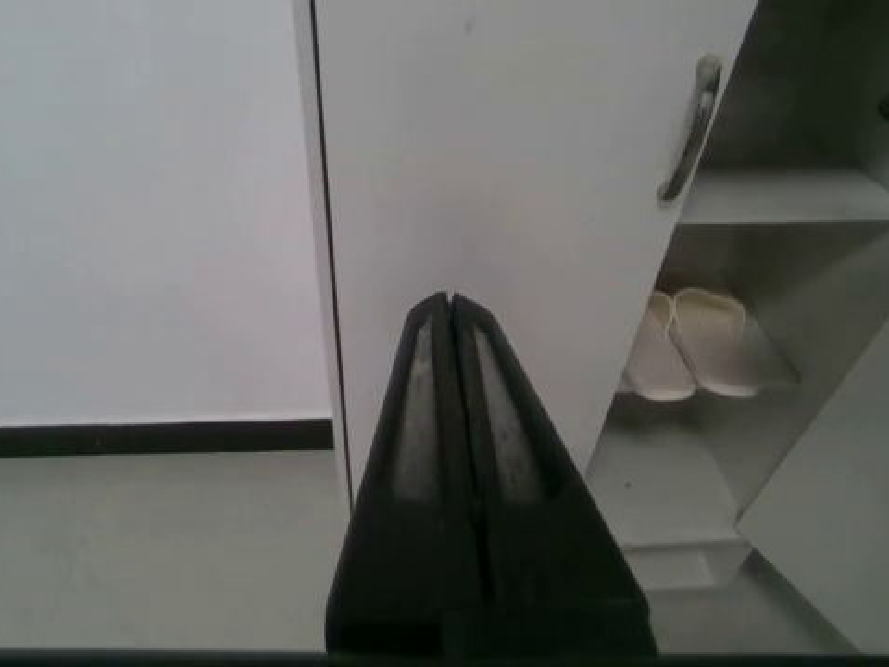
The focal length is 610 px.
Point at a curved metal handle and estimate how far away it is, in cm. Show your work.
Pixel: (708, 63)
Edges: (670, 201), (716, 56)
Apparent size = √((716 - 670)² + (201 - 56)²) = 152 px
Physical size ≈ 9.3 cm
Distance = focal length · physical size / apparent size = 610 · 9.3 / 152 = 37.3 cm
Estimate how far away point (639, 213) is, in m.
0.429
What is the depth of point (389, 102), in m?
0.357
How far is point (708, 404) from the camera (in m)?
0.870
